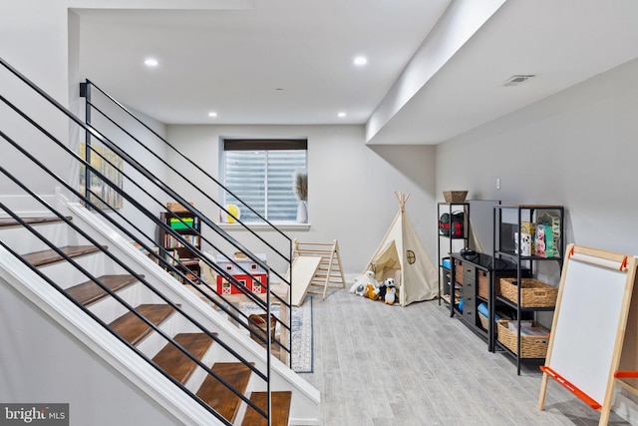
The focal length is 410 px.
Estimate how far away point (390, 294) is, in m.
5.281
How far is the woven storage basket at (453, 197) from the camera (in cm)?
492.2
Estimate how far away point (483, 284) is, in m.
3.852
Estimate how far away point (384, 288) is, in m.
5.449
